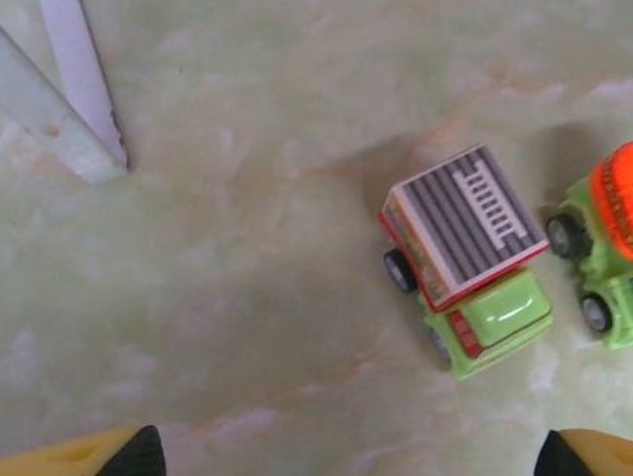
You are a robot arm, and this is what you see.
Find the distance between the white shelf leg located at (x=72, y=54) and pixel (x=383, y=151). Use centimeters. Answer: 10.1
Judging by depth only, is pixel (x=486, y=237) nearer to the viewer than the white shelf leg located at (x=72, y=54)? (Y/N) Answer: Y
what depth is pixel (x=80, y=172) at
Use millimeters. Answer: 153
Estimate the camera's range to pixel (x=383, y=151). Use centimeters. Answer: 16.8
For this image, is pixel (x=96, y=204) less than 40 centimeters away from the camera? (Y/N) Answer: Y
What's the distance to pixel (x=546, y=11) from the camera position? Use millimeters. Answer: 180
